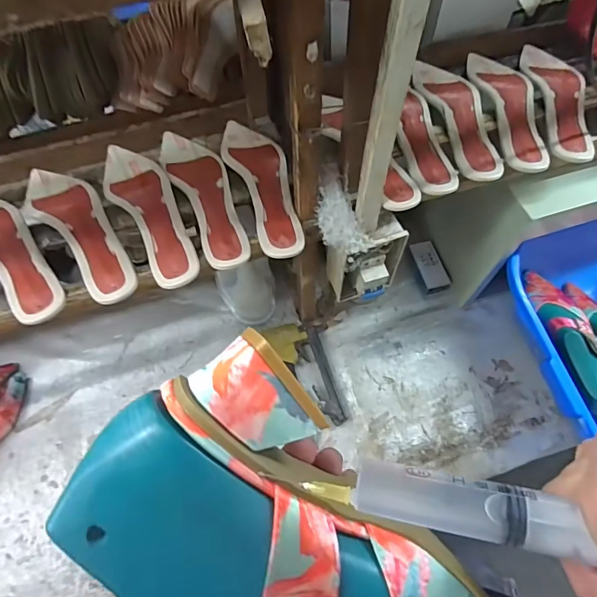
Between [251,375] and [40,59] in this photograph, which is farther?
[40,59]

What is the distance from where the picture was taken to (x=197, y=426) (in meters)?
0.17

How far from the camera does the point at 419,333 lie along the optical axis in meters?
0.78

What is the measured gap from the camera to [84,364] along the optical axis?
2.468 ft

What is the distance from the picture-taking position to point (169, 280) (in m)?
0.48

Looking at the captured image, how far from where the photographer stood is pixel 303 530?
177 mm

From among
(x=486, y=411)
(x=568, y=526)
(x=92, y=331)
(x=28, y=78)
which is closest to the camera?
(x=568, y=526)

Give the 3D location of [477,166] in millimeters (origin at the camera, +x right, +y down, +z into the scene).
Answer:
(224, -165, 518)

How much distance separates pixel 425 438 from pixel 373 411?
9.5cm

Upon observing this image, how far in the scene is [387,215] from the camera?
52.9 cm

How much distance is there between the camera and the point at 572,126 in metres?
0.55

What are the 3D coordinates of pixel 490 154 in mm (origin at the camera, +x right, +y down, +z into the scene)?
(245, -183, 526)

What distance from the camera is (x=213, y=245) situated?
0.50 meters

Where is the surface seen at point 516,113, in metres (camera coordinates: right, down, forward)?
(0.291, -0.246, 0.551)

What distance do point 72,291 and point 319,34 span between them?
1.214 feet

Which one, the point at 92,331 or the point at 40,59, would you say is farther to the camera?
the point at 92,331

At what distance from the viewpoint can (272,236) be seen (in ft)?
1.67

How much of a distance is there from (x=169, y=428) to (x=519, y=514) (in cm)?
13.6

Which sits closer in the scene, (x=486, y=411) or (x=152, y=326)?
(x=486, y=411)

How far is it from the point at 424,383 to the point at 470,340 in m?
0.13

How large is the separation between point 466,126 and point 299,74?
0.29 meters

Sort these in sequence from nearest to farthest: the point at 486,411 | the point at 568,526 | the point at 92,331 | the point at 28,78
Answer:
the point at 568,526
the point at 28,78
the point at 486,411
the point at 92,331
